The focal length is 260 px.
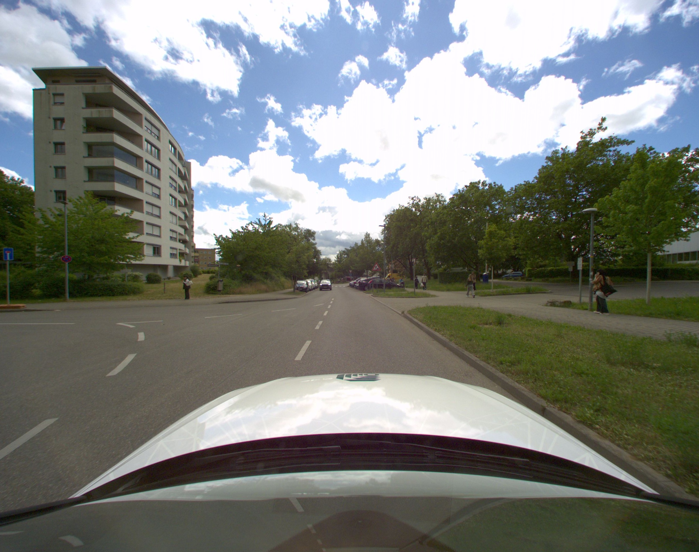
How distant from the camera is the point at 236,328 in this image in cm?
809

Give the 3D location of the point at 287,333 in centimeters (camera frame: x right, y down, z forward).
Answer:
(-187, 161, 725)

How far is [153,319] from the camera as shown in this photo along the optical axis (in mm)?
10553

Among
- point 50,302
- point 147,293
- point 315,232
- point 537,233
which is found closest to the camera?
point 50,302

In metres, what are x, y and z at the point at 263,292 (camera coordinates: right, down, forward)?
(-9.18, 1.80, 26.53)

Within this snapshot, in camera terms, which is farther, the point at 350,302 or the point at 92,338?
the point at 350,302

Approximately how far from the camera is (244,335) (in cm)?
712

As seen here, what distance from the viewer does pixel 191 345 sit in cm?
613

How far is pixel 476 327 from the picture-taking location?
677 centimetres

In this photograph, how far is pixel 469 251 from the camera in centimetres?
3591

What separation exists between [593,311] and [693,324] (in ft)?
9.24

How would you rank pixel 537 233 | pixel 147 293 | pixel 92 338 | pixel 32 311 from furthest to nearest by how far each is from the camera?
pixel 537 233 → pixel 147 293 → pixel 32 311 → pixel 92 338

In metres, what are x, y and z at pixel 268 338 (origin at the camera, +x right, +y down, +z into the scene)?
(-2.20, 1.63, 6.68)

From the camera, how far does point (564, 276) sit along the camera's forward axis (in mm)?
32994

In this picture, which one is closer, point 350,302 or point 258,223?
point 350,302

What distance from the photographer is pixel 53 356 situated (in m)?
5.39

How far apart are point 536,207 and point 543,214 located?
0.97 meters

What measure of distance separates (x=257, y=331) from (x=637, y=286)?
28.8 meters

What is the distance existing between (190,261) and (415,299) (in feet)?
192

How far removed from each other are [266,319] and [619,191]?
15802 mm

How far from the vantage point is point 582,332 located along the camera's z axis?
245 inches

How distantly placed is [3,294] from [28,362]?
18696 mm

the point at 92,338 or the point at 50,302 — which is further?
the point at 50,302
